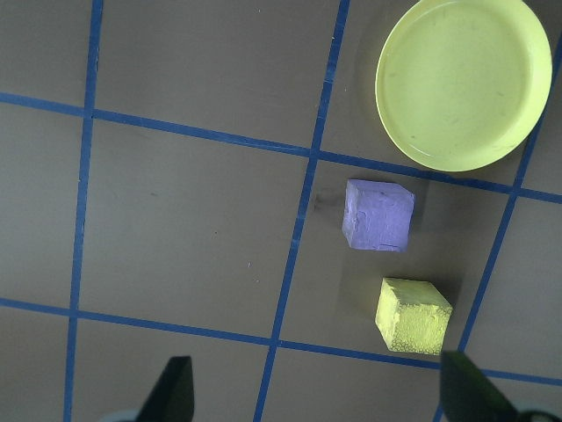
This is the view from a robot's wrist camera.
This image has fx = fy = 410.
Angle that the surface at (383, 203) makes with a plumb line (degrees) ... 89
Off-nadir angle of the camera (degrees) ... 15
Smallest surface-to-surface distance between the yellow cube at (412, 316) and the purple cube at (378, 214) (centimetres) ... 6
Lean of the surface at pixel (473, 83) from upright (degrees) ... 89
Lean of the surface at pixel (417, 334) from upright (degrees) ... 89
